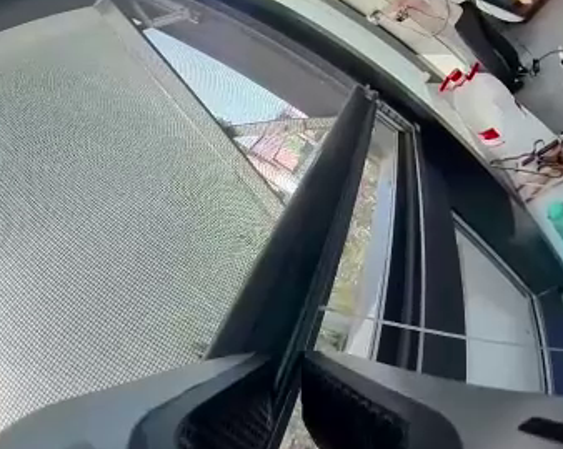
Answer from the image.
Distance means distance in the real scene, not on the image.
The straight-line distance between the spot at pixel (210, 215) and the spot at pixel (403, 140) is 392 mm.
Along the camera's viewing axis, the spot at pixel (114, 152) is 396 mm out.
Looking through the camera, the spot at pixel (124, 217) is about 386 mm away.
From the viewpoint of this photo, the spot at pixel (124, 44) is 445 mm away.
